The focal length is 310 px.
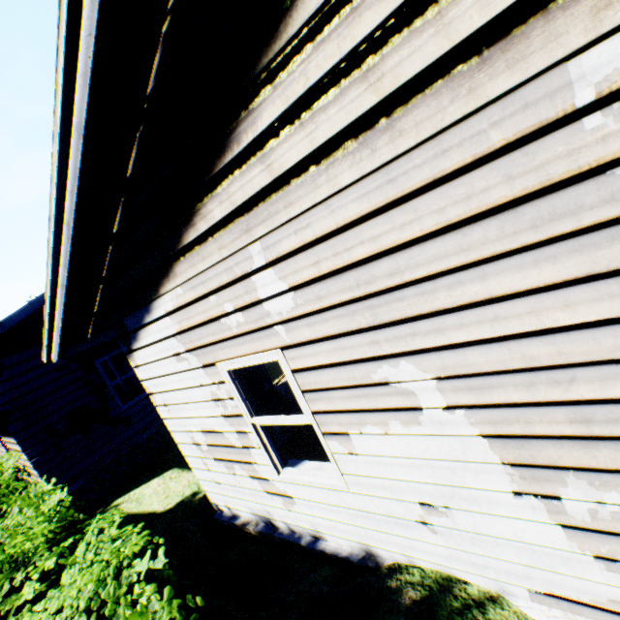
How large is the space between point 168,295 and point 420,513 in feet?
10.8

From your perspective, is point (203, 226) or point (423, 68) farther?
point (203, 226)

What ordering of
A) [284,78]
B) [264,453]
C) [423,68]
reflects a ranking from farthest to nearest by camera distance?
[264,453] → [284,78] → [423,68]

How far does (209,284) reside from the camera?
9.89 feet

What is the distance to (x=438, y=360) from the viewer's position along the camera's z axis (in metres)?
2.06

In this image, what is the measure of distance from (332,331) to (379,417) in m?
0.80

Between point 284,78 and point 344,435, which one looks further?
point 344,435

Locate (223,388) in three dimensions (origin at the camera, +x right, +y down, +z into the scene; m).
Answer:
(-1.01, 0.92, 3.61)

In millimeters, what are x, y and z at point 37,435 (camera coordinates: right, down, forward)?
(-6419, 2953, 7297)

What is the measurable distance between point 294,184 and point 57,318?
393 cm

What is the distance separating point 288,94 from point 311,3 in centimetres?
43

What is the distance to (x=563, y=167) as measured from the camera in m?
1.39

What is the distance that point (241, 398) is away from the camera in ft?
11.4

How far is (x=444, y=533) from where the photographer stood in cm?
263

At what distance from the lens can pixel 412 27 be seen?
1.49 meters

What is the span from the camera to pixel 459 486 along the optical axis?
2.36 metres

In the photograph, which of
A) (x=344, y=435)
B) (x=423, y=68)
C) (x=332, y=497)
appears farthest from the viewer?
(x=332, y=497)

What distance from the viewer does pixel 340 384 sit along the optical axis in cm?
261

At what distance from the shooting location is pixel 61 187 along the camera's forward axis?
2.67 m

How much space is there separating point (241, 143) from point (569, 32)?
1.82 meters

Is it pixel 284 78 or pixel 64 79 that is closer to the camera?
pixel 284 78

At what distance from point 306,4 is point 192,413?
4.32 metres

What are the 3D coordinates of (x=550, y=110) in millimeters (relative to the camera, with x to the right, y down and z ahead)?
(1046, -865, 1347)
